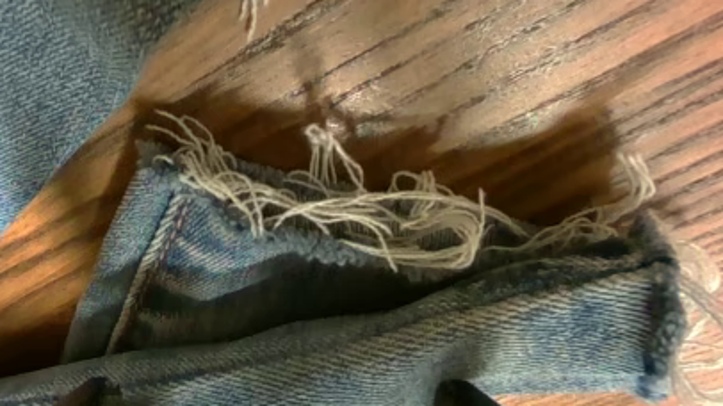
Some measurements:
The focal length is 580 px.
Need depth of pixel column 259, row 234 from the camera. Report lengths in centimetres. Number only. 9.1
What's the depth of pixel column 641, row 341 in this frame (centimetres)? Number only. 10.0
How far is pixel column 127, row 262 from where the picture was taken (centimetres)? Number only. 9.4
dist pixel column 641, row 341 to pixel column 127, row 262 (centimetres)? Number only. 8.5
